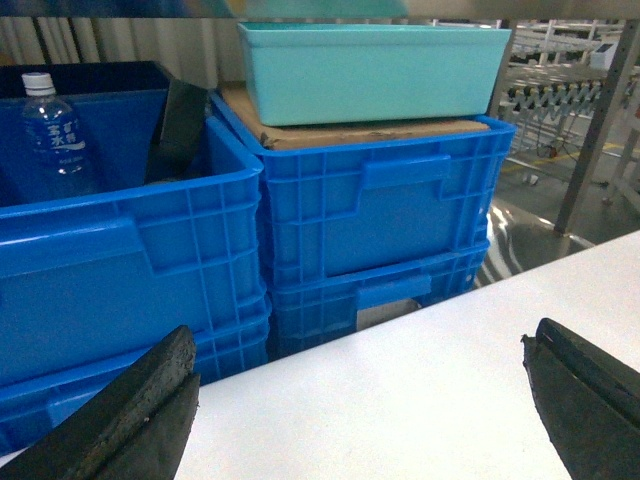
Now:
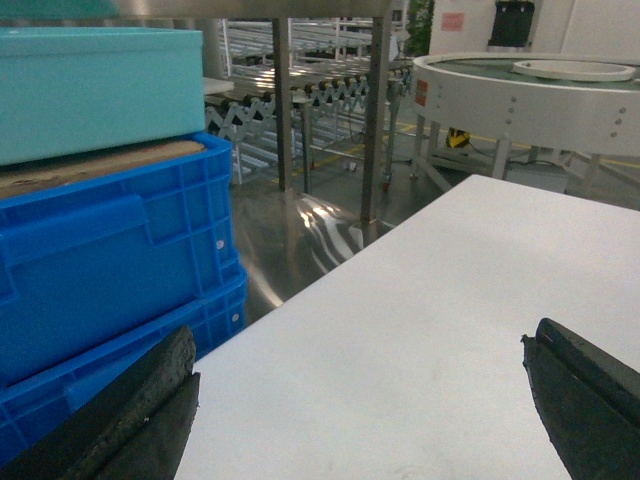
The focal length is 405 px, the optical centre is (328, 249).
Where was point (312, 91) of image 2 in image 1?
[515, 95]
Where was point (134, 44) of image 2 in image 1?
[460, 38]
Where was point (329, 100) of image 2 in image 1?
[531, 106]
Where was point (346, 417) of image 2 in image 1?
hidden
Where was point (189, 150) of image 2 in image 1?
[479, 127]
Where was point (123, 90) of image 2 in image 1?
[440, 74]
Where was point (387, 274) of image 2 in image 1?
[618, 273]
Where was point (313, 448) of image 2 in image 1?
hidden
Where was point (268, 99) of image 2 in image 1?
hidden
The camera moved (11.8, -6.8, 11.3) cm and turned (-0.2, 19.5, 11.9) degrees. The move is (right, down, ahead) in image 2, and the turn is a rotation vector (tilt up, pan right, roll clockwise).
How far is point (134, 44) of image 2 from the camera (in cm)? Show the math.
Same point in image 1: (460, 38)
Lens distortion: small
Corrected for the turn = (460, 38) rotated by (0.2, -19.5, -11.9) degrees = (274, 35)
Disparity in x = 274 − 134 = 140 px
Pixels from centre = 274 − 328 = -54 px
Depth = (focal length × move right − pixels from centre × move ahead) ÷ disparity = (405 × 11.8 − (-54) × 11.3) ÷ 140 = (4779 − (-610.2)) ÷ 140 = 5389.2 ÷ 140 = 38.5 cm
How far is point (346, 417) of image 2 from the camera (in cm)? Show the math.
Same point in image 1: hidden, so can't triangulate
Estimated depth ≈ 36.9 cm
